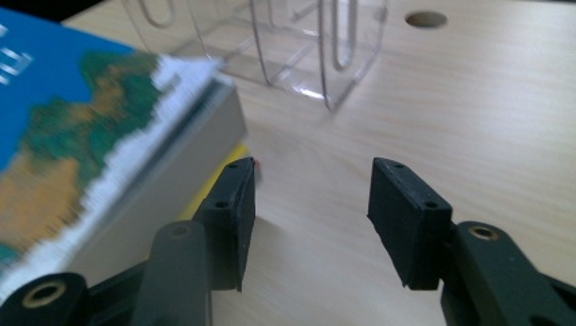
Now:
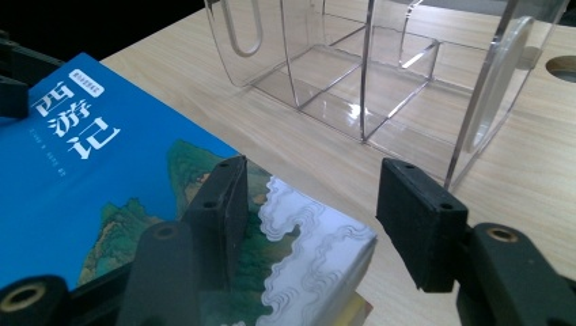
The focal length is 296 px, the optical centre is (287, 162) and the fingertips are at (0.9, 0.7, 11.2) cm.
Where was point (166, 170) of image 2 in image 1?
[78, 72]
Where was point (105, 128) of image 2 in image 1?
[16, 57]
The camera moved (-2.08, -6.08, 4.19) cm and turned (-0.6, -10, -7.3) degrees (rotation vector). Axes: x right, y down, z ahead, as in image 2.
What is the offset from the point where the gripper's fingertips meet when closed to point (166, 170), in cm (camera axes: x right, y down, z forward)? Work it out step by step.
Match in image 1: (78, 72)
Lens distortion: small
With the camera's turn undone = (78, 72) rotated by (0.6, 10, 7.3) degrees = (158, 57)
Shift in y = 57 - 170 = -113 px
Pixels from centre = 57 - 162 = -105 px
Depth = (focal length * move down - pixels from centre * move ahead) / shift = (296 * (-6.08) - (-105) * 4.19) / (-113) = (-1799.68 - (-439.95)) / (-113) = -1359.73 / (-113) = 12.0 cm
Right of the camera = (x - centre x) * depth / focal length = (166 - 287) * 12.0 / 296 = -4.9 cm
Down from the camera = (y - centre y) * depth / focal length = (170 - 162) * 12.0 / 296 = 0.3 cm
Offset = (right, down, depth) - fingertips = (-4.9, 0.3, 12.0) - (0.9, 0.7, 11.2) = (-5.8, -0.4, 0.8) cm
Between the fingers? no
